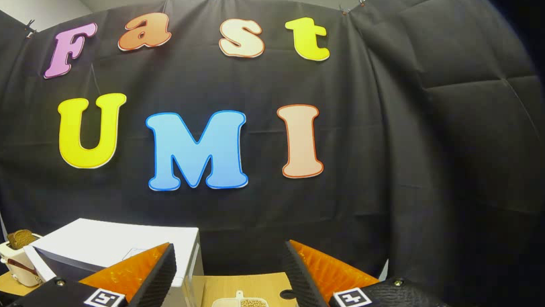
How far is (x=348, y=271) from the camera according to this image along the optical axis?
0.102 meters

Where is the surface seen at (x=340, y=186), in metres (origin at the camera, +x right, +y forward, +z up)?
(0.281, 0.827, -0.147)

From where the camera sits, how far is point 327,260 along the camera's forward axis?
117 millimetres

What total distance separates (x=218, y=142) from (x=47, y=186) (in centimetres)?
74.5

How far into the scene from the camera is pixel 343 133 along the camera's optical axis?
839 millimetres

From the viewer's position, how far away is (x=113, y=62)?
1.893ft

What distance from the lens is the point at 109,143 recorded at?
573 millimetres

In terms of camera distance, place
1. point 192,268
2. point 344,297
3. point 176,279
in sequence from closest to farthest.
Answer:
1. point 344,297
2. point 176,279
3. point 192,268

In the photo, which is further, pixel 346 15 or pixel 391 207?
pixel 346 15

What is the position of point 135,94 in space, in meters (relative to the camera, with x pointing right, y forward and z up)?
(-0.476, 0.615, 0.246)

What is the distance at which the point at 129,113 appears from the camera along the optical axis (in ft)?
2.002

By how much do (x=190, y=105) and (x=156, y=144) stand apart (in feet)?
0.643

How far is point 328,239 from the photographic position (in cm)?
80.0

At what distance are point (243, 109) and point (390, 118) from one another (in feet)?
1.867

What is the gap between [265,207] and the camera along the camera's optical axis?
0.745 meters

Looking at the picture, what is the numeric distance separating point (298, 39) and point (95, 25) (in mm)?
941

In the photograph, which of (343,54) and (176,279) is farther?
(343,54)

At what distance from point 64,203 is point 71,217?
2.75 inches

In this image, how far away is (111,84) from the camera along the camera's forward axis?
1.896ft

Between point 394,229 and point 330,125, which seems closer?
point 394,229

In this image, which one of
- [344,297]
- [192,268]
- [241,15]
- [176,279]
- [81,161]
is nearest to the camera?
[344,297]

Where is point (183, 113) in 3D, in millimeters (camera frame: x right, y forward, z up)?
(-302, 678, 161)

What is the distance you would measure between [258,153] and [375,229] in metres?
0.608
